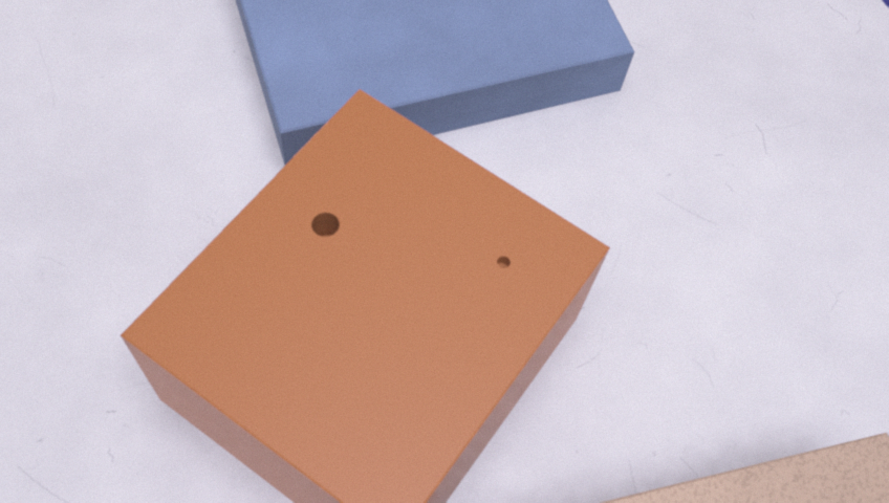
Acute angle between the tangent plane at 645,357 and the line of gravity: 90°
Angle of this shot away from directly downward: 28°
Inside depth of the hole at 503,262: 0.5 centimetres
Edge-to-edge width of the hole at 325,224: 0.9 centimetres
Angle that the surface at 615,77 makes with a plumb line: 0°
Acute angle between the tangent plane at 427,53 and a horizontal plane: 0°
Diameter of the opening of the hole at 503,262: 0.4 centimetres
